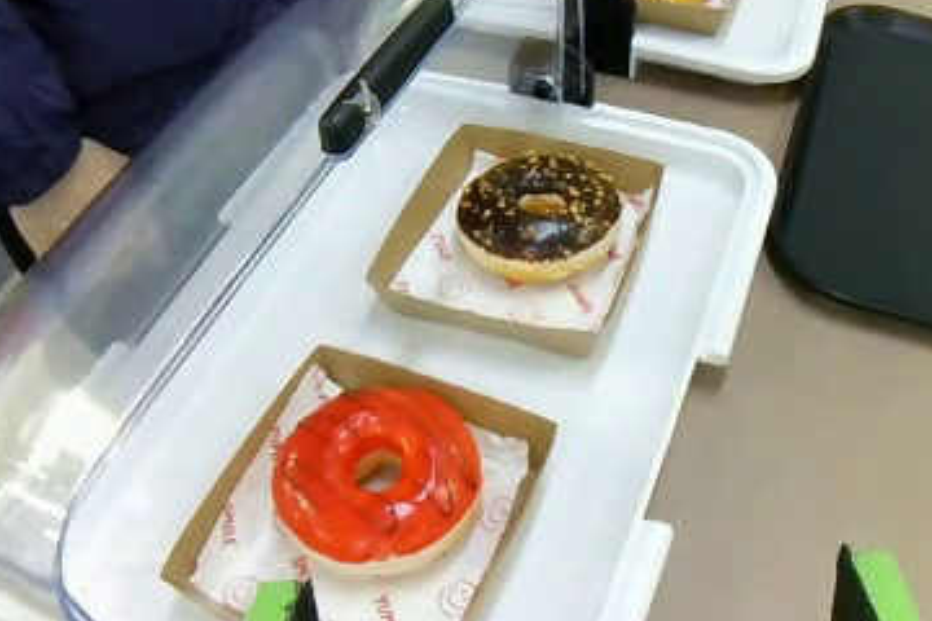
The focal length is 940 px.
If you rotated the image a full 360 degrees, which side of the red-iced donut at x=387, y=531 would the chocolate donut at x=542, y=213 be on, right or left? right
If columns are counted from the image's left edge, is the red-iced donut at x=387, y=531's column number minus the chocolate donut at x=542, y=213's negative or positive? negative
